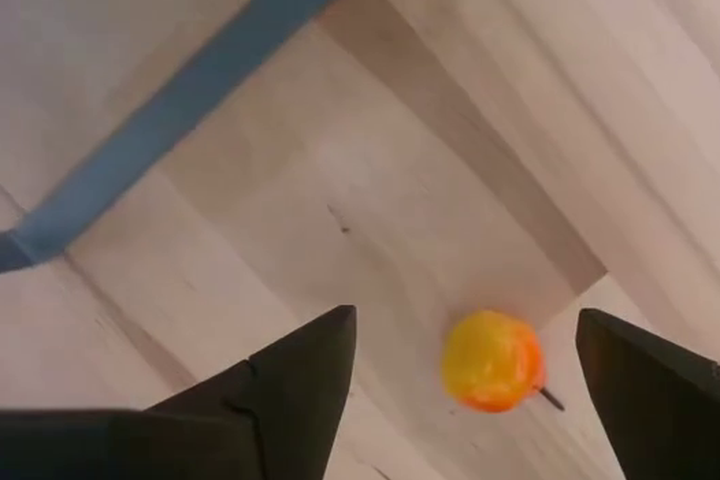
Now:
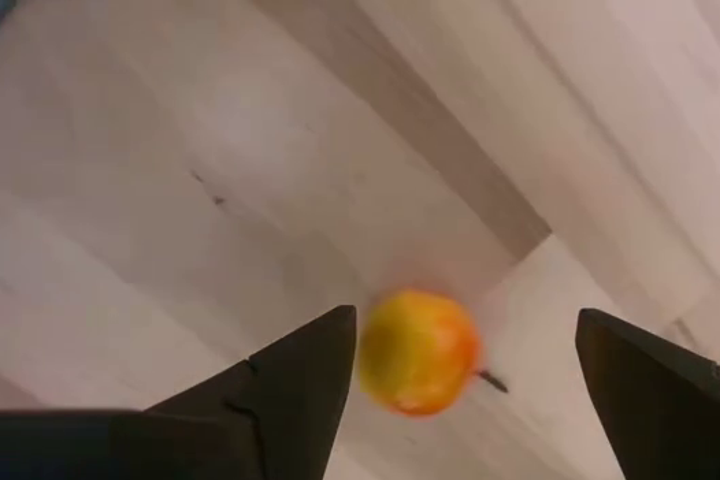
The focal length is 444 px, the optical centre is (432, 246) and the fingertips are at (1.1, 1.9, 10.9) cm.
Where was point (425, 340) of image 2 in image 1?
[498, 348]
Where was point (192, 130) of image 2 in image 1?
[332, 176]
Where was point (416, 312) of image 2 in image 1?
[491, 326]
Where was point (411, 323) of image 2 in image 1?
[488, 334]
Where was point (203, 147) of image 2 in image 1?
[338, 189]
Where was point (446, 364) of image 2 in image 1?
[515, 369]
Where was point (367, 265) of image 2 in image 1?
[453, 288]
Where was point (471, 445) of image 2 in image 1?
[526, 454]
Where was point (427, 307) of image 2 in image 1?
[500, 323]
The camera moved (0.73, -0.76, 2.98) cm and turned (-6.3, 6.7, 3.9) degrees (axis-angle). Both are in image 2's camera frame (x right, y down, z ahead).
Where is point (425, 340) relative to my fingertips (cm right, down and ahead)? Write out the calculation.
In image 1: (498, 348)
Lens distortion: small
Corrected for the turn = (498, 348) rotated by (6.3, -6.7, -3.9) degrees = (450, 294)
Shift in y = 294 - 340 = -46 px
Pixels from centre = 294 - 246 = 48 px
Depth = (focal length · move down - pixels from centre · move ahead) / shift = (444 · (-0.76) - 48 · 2.98) / (-46) = (-337.44 - 143.04) / (-46) = -480.48 / (-46) = 10.4 cm
Right of the camera = (x - centre x) · depth / focal length = (425 - 432) · 10.4 / 444 = -0.2 cm
Down from the camera = (y - centre y) · depth / focal length = (340 - 246) · 10.4 / 444 = 2.2 cm
Offset = (right, down, depth) - fingertips = (-0.2, 2.2, 10.4) - (1.1, 1.9, 10.9) = (-1.3, 0.3, -0.5) cm
Would the fingertips close on that exact spot? yes
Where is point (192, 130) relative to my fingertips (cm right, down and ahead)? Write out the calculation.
In image 1: (332, 176)
Lens distortion: small
Corrected for the turn = (332, 176) rotated by (6.3, -6.7, -3.9) degrees = (266, 131)
Shift in x = 266 - 192 = 74 px
Pixels from centre = 266 - 432 = -166 px
Depth = (focal length · move right - pixels from centre · move ahead) / shift = (444 · 0.73 - (-166) · 2.98) / 74 = (324.12 - (-494.68)) / 74 = 818.8 / 74 = 11.1 cm
Right of the camera = (x - centre x) · depth / focal length = (192 - 432) · 11.1 / 444 = -6.0 cm
Down from the camera = (y - centre y) · depth / focal length = (130 - 246) · 11.1 / 444 = -2.9 cm
Offset = (right, down, depth) - fingertips = (-6.0, -2.9, 11.1) - (1.1, 1.9, 10.9) = (-7.1, -4.8, 0.2) cm
Would the fingertips close on that exact spot? no
